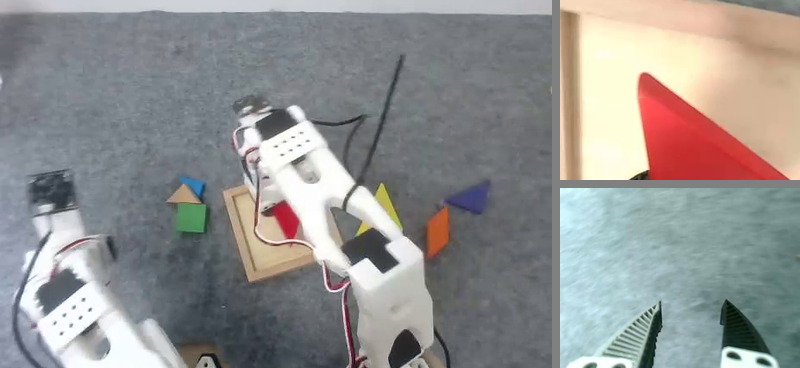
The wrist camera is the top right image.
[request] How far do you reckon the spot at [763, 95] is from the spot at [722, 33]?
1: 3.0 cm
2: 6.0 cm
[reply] 1
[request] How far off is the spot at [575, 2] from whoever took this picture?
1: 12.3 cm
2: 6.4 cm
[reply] 1
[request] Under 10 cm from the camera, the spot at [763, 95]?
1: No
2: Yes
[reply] 1
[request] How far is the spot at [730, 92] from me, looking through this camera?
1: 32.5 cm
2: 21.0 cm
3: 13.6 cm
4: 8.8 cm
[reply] 3
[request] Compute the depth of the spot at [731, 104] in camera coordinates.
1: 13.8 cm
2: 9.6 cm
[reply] 1
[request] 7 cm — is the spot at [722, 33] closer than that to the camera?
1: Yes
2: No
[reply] 2
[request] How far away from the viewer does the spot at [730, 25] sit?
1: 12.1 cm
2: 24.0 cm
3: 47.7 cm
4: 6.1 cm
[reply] 1
